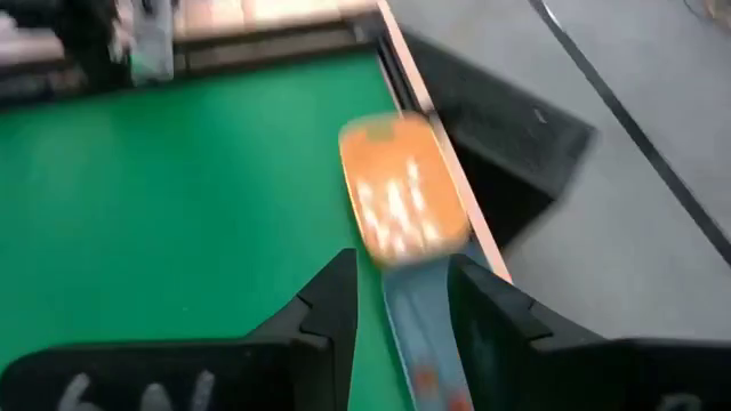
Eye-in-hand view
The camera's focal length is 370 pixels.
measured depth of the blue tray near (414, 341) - 13.8 inches
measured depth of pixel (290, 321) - 2.6 inches
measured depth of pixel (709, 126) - 62.9 inches
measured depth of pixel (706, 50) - 72.3 inches
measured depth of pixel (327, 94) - 19.8 inches
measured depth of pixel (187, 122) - 18.5 inches
